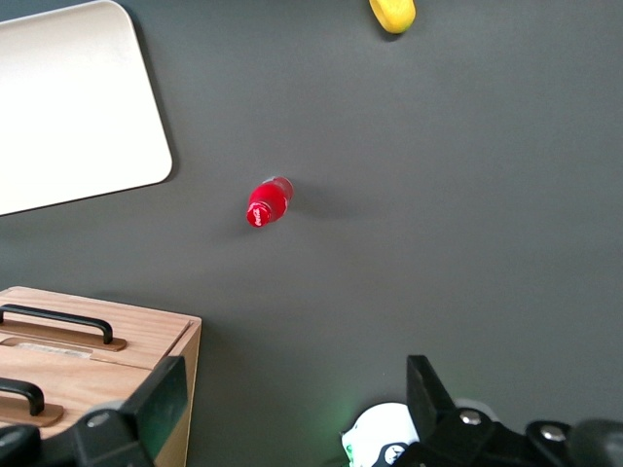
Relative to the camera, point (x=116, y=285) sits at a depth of 64.5 cm.
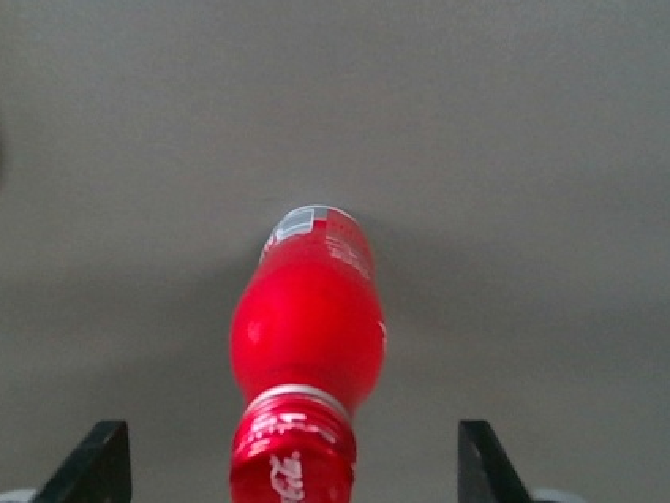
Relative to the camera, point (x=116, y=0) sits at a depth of 27.0 cm.
